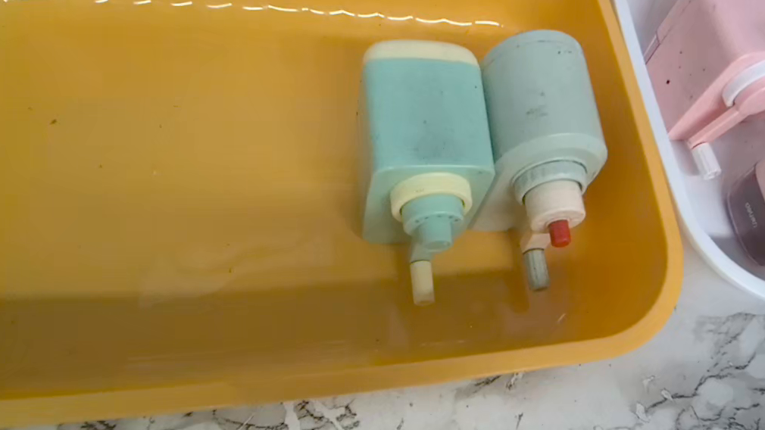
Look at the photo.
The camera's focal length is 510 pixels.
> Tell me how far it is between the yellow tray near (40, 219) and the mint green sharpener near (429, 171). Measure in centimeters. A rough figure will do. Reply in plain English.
Straight-line distance, the yellow tray near (40, 219) to the mint green sharpener near (429, 171): 19 centimeters.
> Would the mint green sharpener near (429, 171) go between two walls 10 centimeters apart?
yes
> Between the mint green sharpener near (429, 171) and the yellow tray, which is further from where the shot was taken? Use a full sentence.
In terms of distance to the camera, between the yellow tray and the mint green sharpener near (429, 171) the larger belongs to the yellow tray.
